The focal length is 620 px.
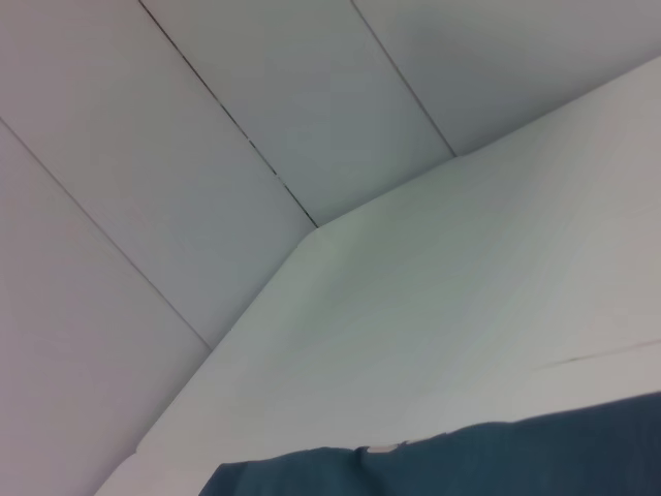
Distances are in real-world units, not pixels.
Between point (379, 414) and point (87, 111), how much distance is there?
0.762 metres

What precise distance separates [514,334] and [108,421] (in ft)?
2.163

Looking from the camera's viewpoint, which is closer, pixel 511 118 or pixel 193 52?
pixel 511 118

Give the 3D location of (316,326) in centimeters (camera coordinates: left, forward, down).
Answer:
(2.7, 85.1, 10.2)

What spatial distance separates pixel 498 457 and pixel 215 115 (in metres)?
0.978

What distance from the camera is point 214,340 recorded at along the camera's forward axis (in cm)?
109.7

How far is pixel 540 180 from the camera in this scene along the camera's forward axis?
763mm

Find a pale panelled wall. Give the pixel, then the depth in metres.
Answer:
(207, 155), 1.199 metres

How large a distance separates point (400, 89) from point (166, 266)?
49.8cm

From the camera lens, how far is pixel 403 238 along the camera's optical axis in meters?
0.915

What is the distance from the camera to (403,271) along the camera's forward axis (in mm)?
809

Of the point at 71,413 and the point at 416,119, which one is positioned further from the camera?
the point at 416,119

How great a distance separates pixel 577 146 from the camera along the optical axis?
77.9 cm

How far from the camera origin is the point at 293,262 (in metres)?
1.210

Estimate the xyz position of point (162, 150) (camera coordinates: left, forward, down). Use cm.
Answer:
(31.3, 113.1, -18.1)

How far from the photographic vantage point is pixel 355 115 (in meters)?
1.131

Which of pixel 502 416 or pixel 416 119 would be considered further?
pixel 416 119

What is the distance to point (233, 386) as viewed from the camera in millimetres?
869
